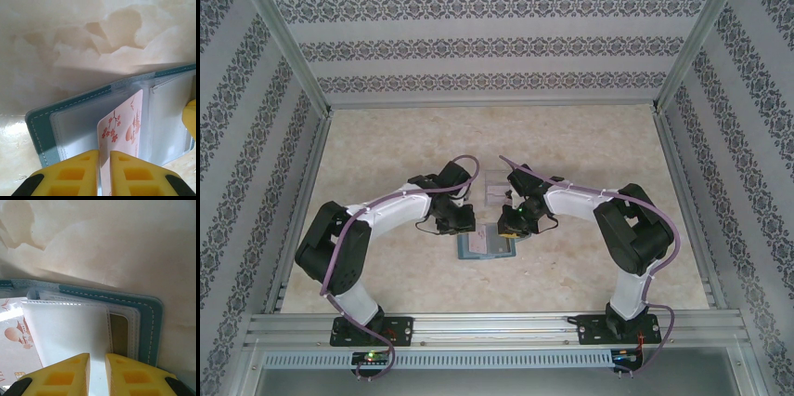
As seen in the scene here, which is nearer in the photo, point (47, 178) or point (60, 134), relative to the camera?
point (47, 178)

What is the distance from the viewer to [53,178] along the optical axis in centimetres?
6.2

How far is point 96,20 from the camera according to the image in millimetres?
101

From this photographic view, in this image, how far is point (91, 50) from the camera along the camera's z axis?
0.106 metres

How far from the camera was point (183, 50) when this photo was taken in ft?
0.431

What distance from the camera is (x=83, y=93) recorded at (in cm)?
11.5

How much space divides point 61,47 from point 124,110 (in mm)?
57

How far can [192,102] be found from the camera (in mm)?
142

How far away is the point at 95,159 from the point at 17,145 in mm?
66

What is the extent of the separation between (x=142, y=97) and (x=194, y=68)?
57mm

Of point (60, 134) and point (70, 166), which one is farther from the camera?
point (60, 134)

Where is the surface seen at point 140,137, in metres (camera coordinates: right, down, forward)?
(0.037, 0.035, 0.139)

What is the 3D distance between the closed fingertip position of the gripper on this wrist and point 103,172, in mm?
15

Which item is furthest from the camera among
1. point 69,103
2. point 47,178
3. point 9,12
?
point 69,103

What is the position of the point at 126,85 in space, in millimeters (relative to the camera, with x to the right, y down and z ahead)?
(21, -10, 121)

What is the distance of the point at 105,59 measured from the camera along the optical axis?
0.367ft

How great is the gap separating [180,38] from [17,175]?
16.6 centimetres

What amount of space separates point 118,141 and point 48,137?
1.95 inches

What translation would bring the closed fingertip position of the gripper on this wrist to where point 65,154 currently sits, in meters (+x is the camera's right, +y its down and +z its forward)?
(-0.029, 0.009, 0.031)

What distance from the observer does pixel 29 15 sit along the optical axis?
88mm

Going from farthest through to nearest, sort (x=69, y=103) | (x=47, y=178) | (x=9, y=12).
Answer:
(x=69, y=103) → (x=9, y=12) → (x=47, y=178)

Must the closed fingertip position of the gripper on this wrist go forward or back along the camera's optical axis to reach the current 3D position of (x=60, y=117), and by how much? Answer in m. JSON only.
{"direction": "forward", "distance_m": 0.019}

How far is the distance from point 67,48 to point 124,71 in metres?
0.045

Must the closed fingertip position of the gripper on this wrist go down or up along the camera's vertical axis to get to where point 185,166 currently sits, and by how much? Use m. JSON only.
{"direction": "down", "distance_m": 0.052}

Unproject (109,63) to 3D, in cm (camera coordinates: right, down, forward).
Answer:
(0.8, -2.4, 11.4)

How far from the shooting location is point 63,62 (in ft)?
0.338

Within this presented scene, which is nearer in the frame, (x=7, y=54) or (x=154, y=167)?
(x=154, y=167)
